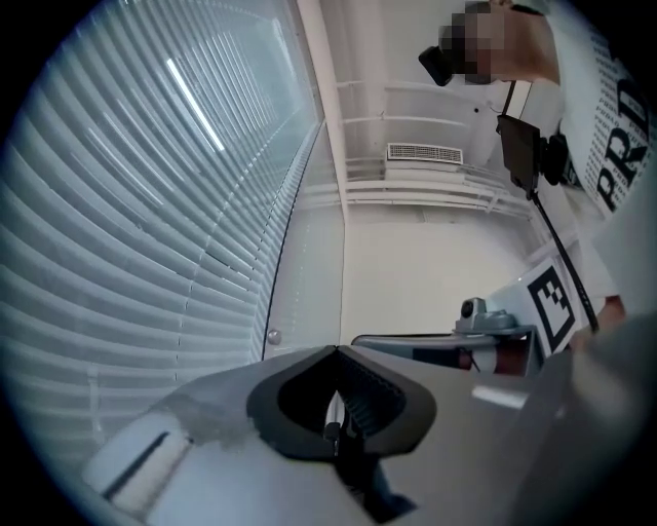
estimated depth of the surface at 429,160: 4 feet
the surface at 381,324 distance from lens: 5 feet
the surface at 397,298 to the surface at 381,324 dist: 1 foot
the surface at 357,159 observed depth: 5 feet
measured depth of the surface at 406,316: 5 feet
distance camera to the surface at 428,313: 5 feet
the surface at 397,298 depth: 5 feet
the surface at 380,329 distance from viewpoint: 5 feet
